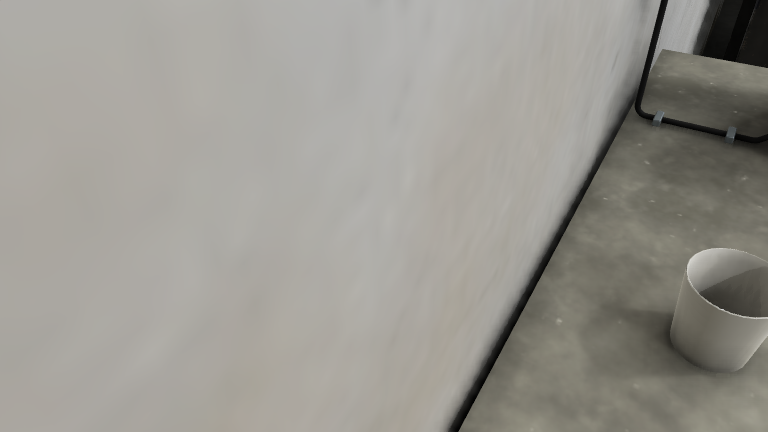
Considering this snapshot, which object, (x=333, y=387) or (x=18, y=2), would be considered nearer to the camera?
(x=18, y=2)

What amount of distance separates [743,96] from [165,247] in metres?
0.94

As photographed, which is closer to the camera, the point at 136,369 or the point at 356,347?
the point at 136,369

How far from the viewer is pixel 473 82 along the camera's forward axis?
31.4cm

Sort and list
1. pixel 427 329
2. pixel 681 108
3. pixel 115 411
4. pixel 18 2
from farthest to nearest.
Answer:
pixel 681 108
pixel 427 329
pixel 115 411
pixel 18 2

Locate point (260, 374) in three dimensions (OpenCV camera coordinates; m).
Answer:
(-0.043, 0.056, 0.217)

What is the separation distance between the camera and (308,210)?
211mm

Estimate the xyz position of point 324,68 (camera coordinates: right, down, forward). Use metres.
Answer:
(-0.019, -0.046, 0.193)

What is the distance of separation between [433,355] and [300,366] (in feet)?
0.58

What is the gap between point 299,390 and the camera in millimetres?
247

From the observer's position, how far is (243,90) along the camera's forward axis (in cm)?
16.4

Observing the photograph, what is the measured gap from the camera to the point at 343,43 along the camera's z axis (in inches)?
7.82

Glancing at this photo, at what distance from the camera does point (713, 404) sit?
0.51 metres

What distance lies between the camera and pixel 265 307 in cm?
20.6

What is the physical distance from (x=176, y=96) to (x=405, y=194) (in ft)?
0.49

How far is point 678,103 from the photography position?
0.87 m

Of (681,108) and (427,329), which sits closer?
(427,329)

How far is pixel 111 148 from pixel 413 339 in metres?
0.25

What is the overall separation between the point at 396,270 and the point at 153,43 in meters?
0.19

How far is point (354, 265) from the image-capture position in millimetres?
257

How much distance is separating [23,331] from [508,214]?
1.247 feet

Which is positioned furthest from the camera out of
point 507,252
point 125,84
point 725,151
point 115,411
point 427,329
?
point 725,151

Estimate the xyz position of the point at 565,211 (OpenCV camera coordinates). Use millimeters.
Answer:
(207, -5, 704)
